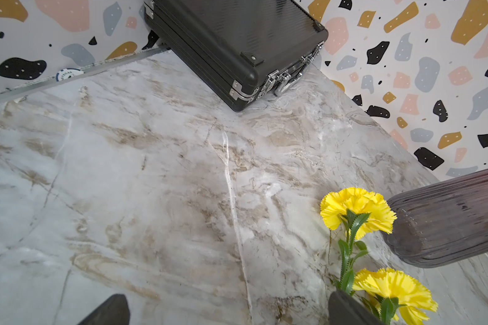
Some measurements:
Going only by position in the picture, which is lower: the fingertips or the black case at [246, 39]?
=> The fingertips
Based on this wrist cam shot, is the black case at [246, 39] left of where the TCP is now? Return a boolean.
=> False
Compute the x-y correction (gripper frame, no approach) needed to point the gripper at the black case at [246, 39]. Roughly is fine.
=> 3 cm to the right, then 13 cm up
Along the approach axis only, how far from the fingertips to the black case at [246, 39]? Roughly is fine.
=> ~28 cm
